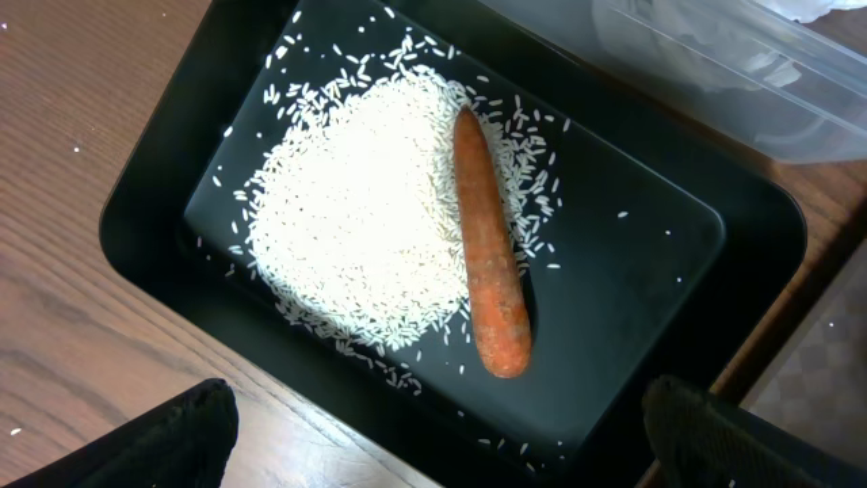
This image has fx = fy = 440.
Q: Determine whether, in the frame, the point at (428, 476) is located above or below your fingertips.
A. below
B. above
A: A
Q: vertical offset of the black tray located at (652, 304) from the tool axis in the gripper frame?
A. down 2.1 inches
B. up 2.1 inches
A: A
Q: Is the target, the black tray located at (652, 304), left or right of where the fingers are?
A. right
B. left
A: A
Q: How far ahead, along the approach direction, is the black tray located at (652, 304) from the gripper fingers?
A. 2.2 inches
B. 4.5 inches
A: B
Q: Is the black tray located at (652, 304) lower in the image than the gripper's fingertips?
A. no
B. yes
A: A
